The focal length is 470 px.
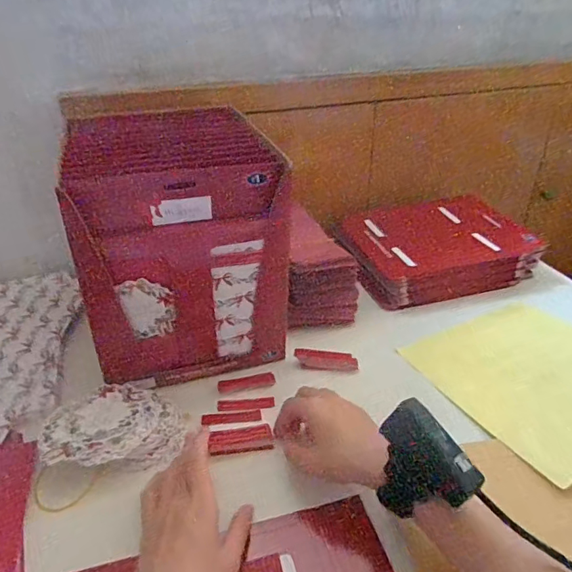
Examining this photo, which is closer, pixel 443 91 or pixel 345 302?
pixel 345 302

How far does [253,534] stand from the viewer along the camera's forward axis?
38.3 centimetres

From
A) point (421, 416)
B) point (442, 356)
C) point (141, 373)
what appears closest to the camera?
point (421, 416)

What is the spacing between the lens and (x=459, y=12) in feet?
2.554

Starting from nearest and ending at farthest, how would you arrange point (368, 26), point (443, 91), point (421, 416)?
point (421, 416), point (368, 26), point (443, 91)

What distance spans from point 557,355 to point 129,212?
0.490m

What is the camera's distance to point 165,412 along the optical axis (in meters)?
0.461

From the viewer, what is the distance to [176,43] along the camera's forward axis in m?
0.634

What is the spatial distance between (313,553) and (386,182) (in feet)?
1.966

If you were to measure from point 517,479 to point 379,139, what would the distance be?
558 mm

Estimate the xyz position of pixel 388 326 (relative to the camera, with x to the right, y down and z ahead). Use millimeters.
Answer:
(135, 53, 619)

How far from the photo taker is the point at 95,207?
15.60 inches

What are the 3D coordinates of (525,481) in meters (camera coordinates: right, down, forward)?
(0.213, 0.173, 0.424)

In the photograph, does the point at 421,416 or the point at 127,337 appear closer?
the point at 421,416

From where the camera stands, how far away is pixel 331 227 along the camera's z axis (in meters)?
0.765

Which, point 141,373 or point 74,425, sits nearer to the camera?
point 74,425

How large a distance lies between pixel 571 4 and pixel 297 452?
37.60 inches

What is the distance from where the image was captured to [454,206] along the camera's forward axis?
775 mm

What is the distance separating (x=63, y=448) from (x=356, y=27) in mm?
689

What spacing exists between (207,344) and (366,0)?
569mm

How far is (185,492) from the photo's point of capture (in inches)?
14.71

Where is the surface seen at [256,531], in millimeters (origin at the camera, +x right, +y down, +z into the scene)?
(-24, 198, 386)

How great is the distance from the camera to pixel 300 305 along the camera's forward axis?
597 millimetres
